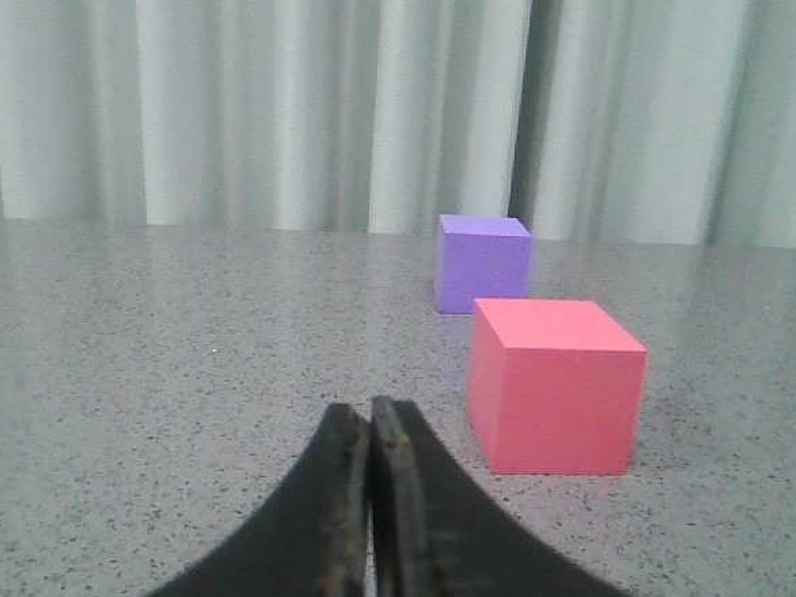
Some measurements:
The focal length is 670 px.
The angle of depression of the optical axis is 19°.
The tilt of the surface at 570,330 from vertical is 90°.
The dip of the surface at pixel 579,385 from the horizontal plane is 89°.
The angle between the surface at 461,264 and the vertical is 1°.
